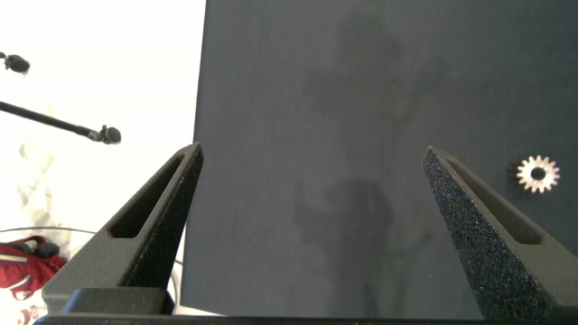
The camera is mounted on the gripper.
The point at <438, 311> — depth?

374 mm

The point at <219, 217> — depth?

444 mm

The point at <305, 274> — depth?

413 mm

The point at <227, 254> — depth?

439 mm

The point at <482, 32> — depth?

372 mm

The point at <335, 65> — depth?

412 mm

